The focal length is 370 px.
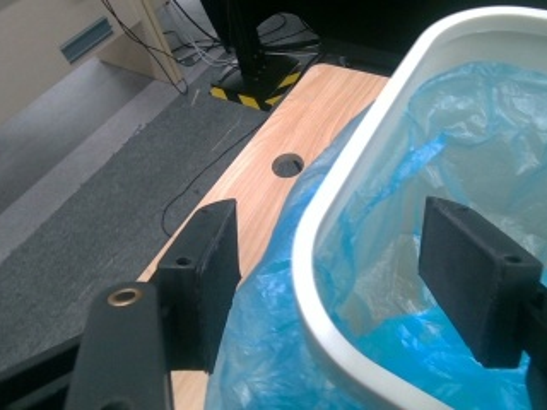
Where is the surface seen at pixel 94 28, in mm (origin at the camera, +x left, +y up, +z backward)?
(612, 608, -1301)

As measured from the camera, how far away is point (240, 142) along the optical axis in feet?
4.652

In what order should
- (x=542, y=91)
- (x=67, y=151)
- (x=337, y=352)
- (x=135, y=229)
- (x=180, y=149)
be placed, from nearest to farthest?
(x=337, y=352) → (x=542, y=91) → (x=135, y=229) → (x=180, y=149) → (x=67, y=151)

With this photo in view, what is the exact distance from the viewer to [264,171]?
56.4 centimetres

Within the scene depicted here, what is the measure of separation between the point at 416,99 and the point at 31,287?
1.359 meters

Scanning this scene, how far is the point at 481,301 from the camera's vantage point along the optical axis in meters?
0.074

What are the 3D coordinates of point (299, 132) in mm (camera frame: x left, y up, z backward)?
(-43, 117, -598)

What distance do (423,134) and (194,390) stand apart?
0.366 m

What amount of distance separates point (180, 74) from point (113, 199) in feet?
2.074

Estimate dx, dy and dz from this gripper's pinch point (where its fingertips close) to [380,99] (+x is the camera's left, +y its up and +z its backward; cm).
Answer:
(-2.5, 4.8, -2.7)

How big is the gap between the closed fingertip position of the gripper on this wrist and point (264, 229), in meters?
0.394

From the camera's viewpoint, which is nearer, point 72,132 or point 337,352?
point 337,352

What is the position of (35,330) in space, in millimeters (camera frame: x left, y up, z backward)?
(698, -369, -1120)

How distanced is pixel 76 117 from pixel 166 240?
83.5 cm

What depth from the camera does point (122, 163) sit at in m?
1.451

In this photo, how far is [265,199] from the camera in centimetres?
53.5

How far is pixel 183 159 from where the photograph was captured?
1411mm

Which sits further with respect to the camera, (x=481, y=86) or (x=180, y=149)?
(x=180, y=149)

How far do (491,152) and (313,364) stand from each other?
0.128 m

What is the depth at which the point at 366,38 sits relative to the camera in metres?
1.383

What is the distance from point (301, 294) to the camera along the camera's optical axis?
10.0 cm

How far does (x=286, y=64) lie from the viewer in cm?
157.9

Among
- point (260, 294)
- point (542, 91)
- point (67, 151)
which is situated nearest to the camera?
point (260, 294)

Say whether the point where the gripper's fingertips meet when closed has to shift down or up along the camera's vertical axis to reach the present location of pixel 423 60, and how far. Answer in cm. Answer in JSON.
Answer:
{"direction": "up", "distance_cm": 6.9}

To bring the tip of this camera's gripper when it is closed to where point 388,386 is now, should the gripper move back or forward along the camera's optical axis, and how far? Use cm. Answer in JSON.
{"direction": "back", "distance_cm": 2.8}

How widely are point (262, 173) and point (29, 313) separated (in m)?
1.002
